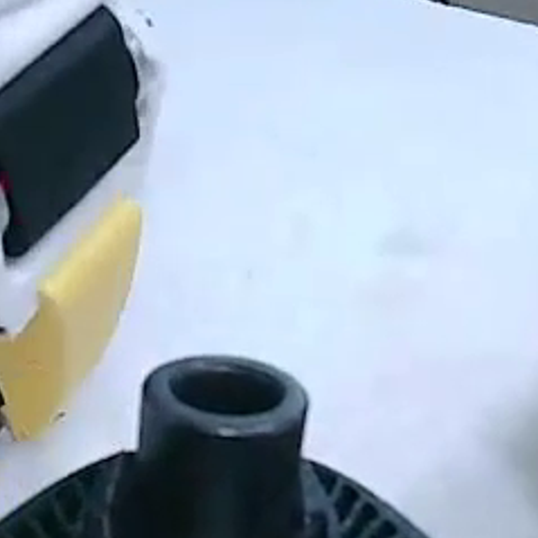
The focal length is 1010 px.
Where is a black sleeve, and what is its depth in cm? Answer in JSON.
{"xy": [217, 516], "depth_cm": 11.7}
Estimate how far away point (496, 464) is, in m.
0.230
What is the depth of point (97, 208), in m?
0.178
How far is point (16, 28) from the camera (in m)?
0.150
